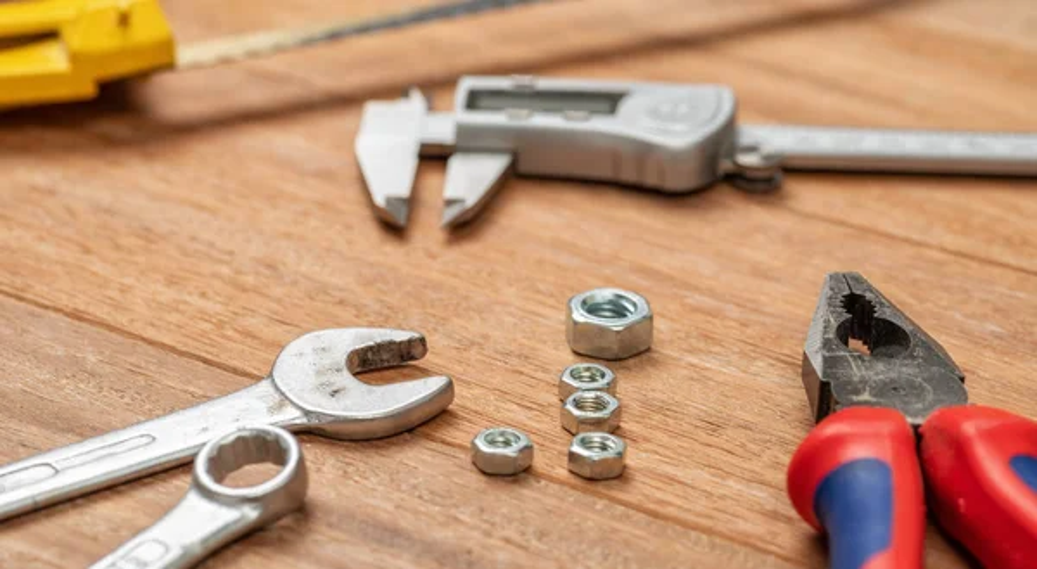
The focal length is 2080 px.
Q: Tell me how far into the scene the large hex nut at (609, 324) sits, measured from the camera.
A: about 46.0 cm
Q: Give the depth of the pliers metal jaw at (885, 357) relative to the camera.
A: about 43.2 cm
Q: Is the separation between the caliper digital display and the camera under 80 cm? (yes/no)
A: yes
Q: What's the z-distance of the surface at (400, 300) from the camera?
A: about 48.5 cm
